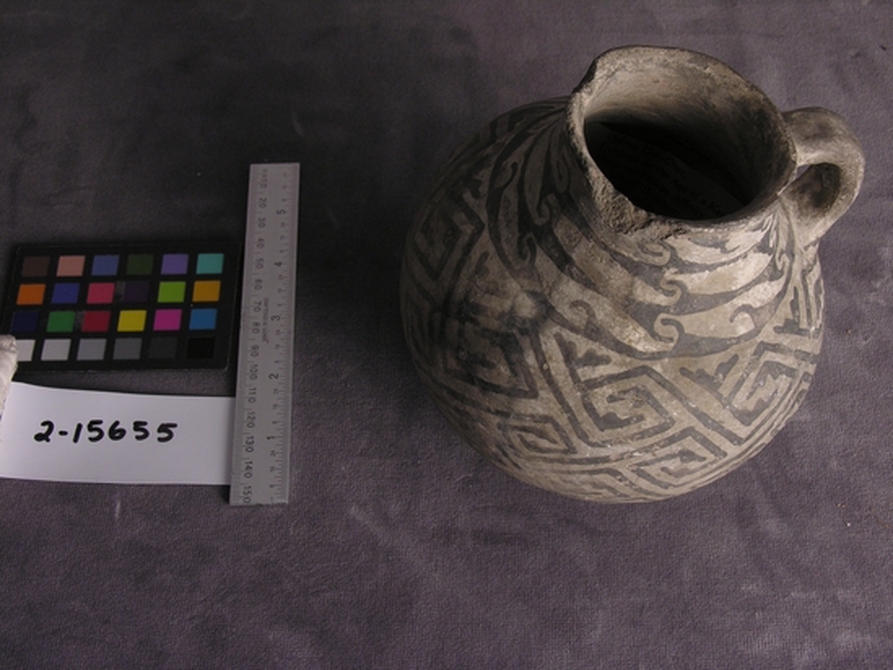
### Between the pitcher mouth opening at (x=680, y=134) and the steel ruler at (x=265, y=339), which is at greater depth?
steel ruler

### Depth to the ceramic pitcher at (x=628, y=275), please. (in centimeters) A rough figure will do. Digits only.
33

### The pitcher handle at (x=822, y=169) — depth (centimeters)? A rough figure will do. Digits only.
36

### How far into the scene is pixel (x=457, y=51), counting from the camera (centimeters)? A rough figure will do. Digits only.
53

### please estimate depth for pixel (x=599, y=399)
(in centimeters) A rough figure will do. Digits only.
34

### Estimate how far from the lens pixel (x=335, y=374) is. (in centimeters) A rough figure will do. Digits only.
47

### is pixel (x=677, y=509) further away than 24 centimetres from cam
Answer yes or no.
yes

